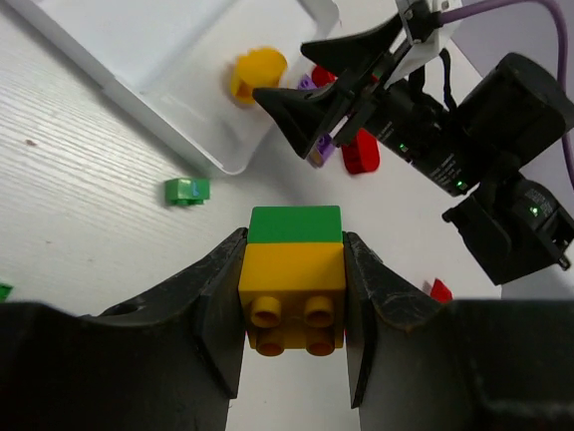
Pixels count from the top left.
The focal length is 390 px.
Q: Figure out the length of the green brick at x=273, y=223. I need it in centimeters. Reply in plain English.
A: The real-world length of the green brick at x=273, y=223 comes to approximately 3 cm.
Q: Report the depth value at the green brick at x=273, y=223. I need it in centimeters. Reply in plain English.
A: In camera coordinates, the green brick at x=273, y=223 has a depth of 14 cm.
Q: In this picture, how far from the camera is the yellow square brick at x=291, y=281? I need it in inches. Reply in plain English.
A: The yellow square brick at x=291, y=281 is at a depth of 5 in.
